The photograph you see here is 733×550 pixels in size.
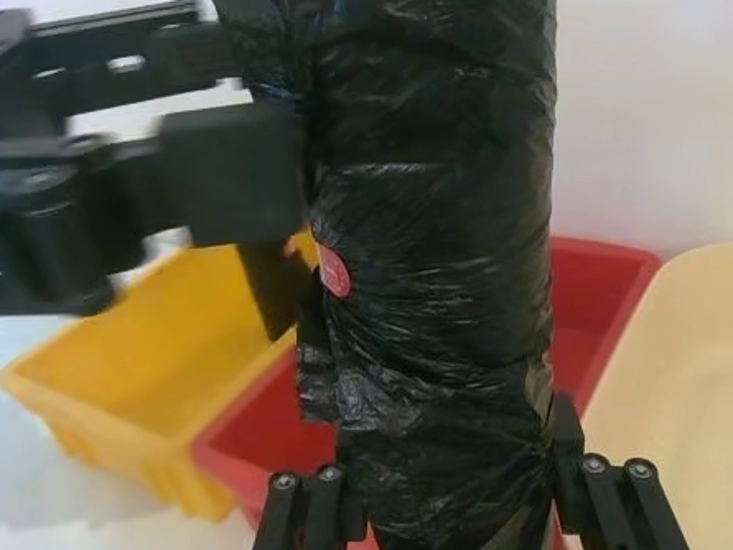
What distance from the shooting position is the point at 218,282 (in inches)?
22.24

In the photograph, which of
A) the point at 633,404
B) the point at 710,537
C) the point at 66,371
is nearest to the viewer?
the point at 710,537

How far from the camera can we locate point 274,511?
0.141 m

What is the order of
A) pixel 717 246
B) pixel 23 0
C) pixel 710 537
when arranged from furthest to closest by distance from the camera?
1. pixel 23 0
2. pixel 717 246
3. pixel 710 537

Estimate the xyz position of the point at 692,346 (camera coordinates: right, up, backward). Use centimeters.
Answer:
(20.7, -4.6, -39.6)

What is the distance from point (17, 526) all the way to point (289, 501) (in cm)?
36.0

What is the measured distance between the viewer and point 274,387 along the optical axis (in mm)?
371

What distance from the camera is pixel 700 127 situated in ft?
1.172

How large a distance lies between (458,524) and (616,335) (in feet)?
0.743

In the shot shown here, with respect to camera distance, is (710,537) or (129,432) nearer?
(710,537)

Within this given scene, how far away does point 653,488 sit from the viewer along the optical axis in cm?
13.5

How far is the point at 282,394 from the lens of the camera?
1.241 feet

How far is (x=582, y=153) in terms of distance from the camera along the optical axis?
40.7 cm

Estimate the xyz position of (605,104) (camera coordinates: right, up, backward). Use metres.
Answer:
(0.145, 0.104, -0.382)

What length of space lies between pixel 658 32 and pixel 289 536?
33.2 cm

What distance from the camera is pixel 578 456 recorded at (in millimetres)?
147

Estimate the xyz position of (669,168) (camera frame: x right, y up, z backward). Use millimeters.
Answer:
(185, 65, -380)

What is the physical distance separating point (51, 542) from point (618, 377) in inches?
13.53

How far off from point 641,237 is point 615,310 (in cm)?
5.1

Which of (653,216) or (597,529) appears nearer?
(597,529)

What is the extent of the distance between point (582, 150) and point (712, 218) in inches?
3.55

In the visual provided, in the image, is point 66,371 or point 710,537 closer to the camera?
point 710,537

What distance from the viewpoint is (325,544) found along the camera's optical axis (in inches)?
5.08
